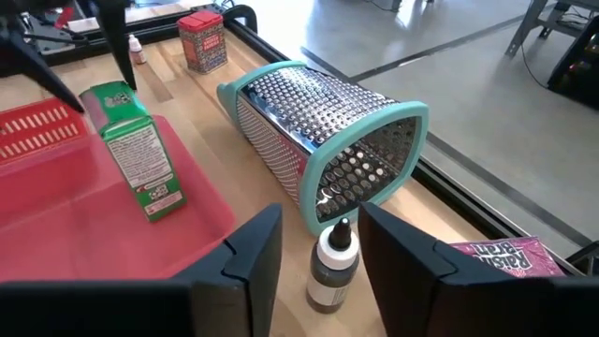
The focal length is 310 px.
In this image, the depth of the small bottle near x=333, y=260 is roughly 8 in.
The sideways and vertical offset from the gripper's axis to the small bottle near x=333, y=260 is 1 in to the right and 3 in down.
To be level with the grater near x=335, y=136, the gripper must still advance 5 in.
Horizontally, the grater near x=335, y=136 is offset from the gripper to the right.
